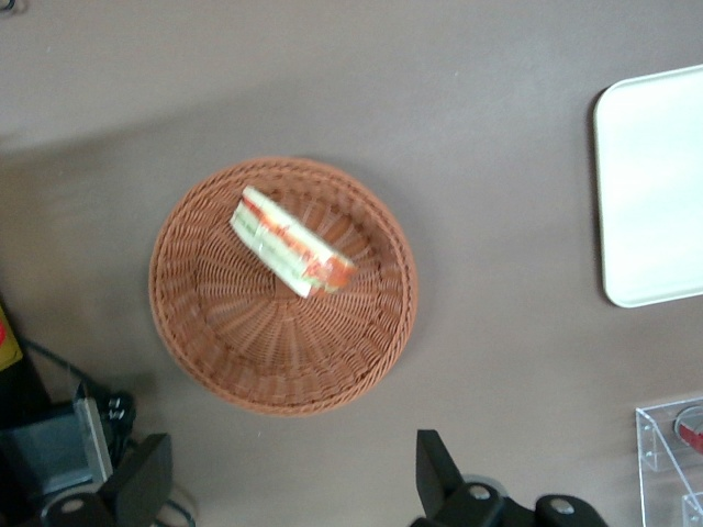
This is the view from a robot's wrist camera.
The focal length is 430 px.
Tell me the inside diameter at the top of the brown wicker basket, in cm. 26.3 cm
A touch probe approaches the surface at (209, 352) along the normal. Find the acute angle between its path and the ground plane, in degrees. 43 deg
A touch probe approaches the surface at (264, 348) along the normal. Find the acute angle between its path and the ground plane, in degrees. 82 deg
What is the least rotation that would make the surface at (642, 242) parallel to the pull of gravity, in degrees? 89 deg
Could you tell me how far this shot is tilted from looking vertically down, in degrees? 9 deg
